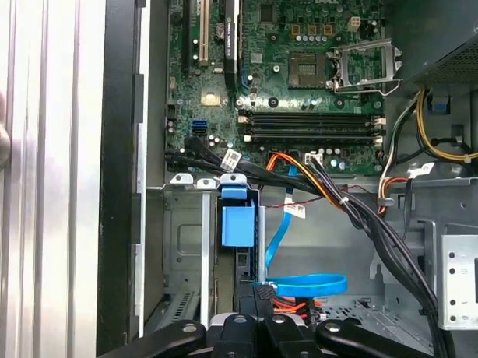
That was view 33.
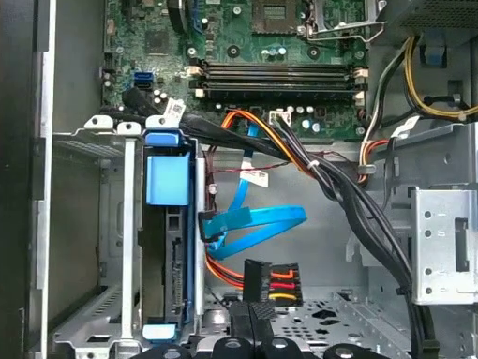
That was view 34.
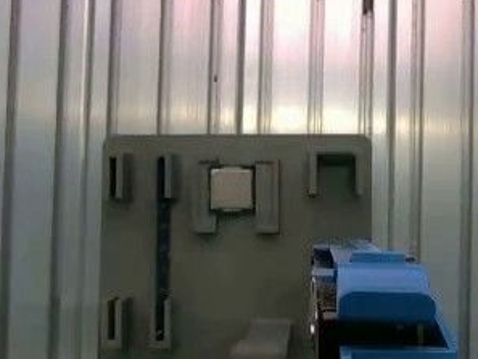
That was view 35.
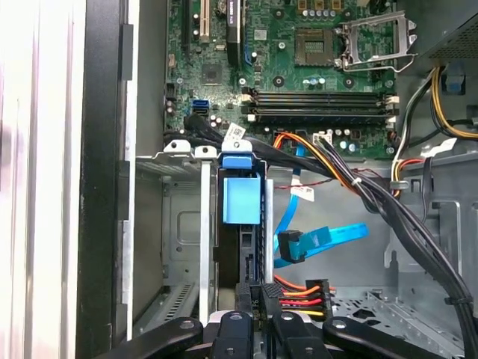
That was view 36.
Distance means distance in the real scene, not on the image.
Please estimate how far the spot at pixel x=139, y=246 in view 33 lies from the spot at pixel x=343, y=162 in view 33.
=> 23.8 cm
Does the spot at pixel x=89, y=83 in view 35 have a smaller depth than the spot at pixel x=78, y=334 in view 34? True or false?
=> False
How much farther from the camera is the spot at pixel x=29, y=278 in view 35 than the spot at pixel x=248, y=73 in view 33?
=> 17.1 cm
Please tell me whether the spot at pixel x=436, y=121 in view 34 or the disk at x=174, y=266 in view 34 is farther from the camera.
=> The spot at pixel x=436, y=121 in view 34
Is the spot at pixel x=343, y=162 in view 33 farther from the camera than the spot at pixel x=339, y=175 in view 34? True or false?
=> True
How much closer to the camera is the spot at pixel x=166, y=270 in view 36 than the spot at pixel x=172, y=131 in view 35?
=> 19.5 cm
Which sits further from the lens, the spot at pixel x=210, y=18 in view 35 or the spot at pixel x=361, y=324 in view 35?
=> The spot at pixel x=210, y=18 in view 35
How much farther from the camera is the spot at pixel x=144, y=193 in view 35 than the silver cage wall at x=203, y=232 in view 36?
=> 33.2 cm
